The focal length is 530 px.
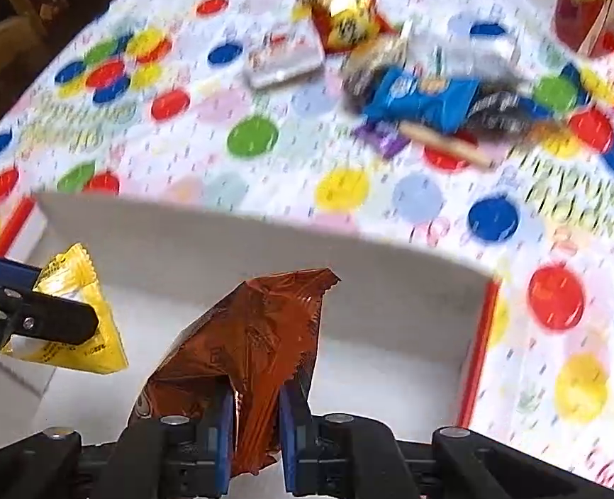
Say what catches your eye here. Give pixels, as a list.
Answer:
- copper-orange snack bag [254,341]

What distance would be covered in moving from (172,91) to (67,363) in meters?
0.35

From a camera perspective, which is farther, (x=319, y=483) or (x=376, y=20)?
(x=376, y=20)

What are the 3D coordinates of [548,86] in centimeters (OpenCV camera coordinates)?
(22.7, -15.1, 44.1)

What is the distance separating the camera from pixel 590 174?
0.38 meters

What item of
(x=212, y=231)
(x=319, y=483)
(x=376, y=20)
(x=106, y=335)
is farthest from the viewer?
(x=376, y=20)

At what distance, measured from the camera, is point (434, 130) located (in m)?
0.42

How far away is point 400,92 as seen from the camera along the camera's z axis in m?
0.42

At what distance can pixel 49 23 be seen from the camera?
6.898ft

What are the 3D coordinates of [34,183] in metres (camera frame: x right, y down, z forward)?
(-0.261, -0.066, 0.461)

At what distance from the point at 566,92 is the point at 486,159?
0.13m

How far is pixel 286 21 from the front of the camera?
545mm

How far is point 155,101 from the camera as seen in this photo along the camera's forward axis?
49.9 cm

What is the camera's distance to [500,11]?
0.51 meters

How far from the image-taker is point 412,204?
1.275ft

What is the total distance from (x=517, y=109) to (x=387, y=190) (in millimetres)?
127

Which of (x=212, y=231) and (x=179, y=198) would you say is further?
(x=179, y=198)

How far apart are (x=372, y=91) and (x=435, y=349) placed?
0.23 m
